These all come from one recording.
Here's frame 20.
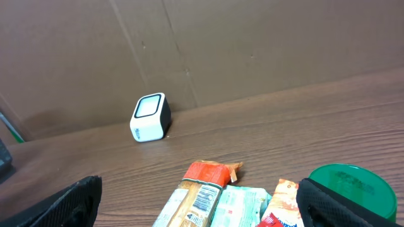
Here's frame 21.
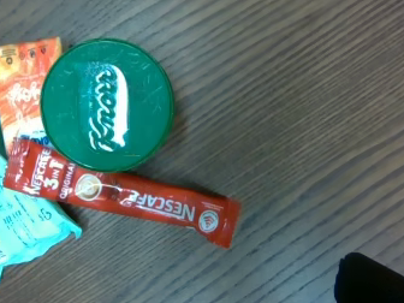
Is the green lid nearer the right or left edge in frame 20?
right

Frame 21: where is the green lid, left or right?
left

